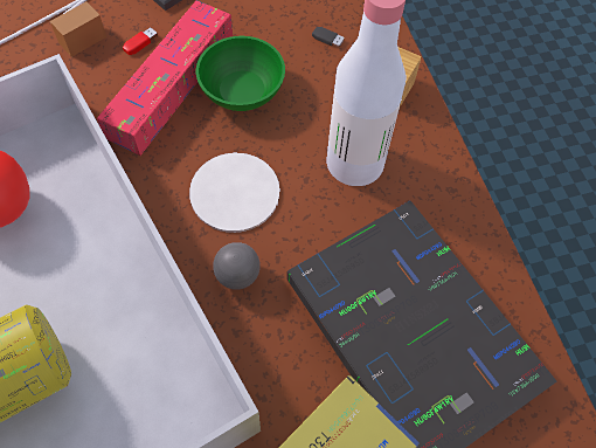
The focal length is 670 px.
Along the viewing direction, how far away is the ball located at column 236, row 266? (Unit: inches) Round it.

I'd say 23 in.

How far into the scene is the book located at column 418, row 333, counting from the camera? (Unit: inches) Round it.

I'd say 23 in.

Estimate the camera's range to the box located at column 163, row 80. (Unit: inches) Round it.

Roughly 27 in.

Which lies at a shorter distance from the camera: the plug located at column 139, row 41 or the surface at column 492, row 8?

The plug located at column 139, row 41, I think.

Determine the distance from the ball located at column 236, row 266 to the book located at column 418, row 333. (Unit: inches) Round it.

Close to 7 in.

